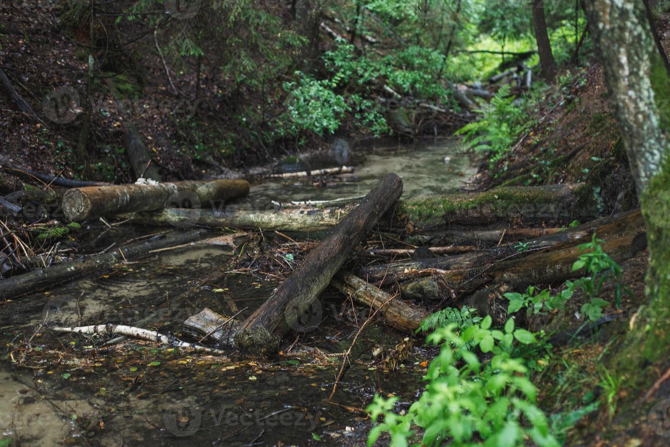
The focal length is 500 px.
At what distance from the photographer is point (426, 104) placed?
688 inches

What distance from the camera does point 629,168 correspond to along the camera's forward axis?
561 cm

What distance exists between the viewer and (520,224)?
20.8ft

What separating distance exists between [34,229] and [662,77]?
699 centimetres

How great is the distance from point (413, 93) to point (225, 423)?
51.7 ft

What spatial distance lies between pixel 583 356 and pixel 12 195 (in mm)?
7381

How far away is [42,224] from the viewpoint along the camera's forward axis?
22.9ft

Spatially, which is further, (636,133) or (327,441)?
(327,441)

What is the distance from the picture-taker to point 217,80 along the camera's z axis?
12648mm

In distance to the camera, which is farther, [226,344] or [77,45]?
[77,45]

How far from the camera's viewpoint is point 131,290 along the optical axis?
19.2 feet

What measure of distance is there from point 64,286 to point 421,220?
14.8 ft

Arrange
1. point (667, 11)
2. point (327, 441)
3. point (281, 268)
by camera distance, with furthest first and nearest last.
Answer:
point (667, 11), point (281, 268), point (327, 441)

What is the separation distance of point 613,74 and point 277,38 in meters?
10.1

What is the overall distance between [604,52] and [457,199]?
4.04 metres

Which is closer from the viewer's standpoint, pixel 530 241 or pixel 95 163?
pixel 530 241

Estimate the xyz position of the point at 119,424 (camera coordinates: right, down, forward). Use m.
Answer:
(-1.48, 1.38, 3.44)

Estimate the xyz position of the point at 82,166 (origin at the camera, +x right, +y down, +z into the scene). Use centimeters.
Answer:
(-448, -101, 886)

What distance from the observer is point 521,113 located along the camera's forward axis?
11.1 metres

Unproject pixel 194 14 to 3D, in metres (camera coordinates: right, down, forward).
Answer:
(-2.77, -4.11, 9.82)

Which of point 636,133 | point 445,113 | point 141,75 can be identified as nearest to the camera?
point 636,133

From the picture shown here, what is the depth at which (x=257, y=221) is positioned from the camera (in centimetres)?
759

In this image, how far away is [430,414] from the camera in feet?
8.16
